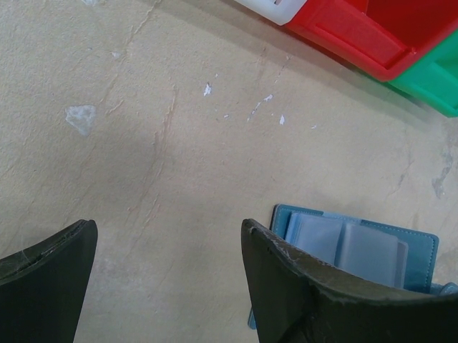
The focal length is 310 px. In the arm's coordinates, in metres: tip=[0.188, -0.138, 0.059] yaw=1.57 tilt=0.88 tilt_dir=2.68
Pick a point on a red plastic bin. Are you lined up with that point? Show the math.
Red plastic bin: at (380, 32)
Where the gripper would land if lowered straight down: (133, 209)
Error right in the image ≈ 0.163 m
Error up in the image ≈ 0.121 m
Image right, in the arm's axes = (cos(yaw), sin(yaw)) = (cos(1.57), sin(1.57)) = (0.001, 1.000)
Image up, in the arm's axes = (-sin(yaw), cos(yaw)) = (-1.000, 0.001)
Move = error right × image right + error up × image up = 0.163 × (0.001, 1.000) + 0.121 × (-1.000, 0.001) = (-0.121, 0.163) m
Target = tip + move = (0.188, -0.138) + (-0.121, 0.163) = (0.067, 0.025) m
Length of the move = √((-0.121)² + 0.163²) = 0.203 m
Lined up (within 0.02 m)? 0.203 ≥ 0.02, so no
